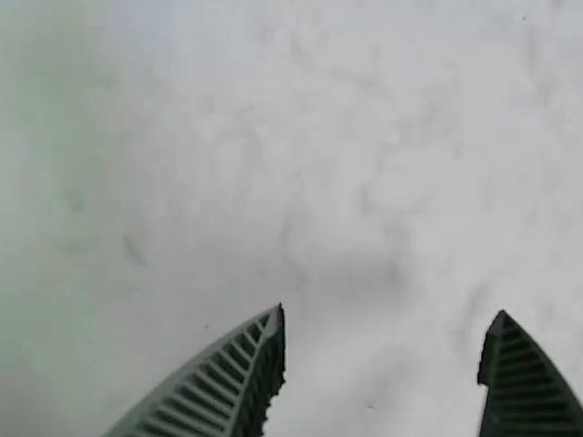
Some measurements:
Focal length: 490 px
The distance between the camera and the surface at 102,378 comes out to 0.148 metres.
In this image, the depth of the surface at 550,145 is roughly 0.128 metres.
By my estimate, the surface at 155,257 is 0.146 metres from the camera.
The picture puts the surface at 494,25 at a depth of 0.130 metres.
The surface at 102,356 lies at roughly 0.148 metres from the camera.
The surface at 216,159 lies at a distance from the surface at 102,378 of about 0.074 metres.
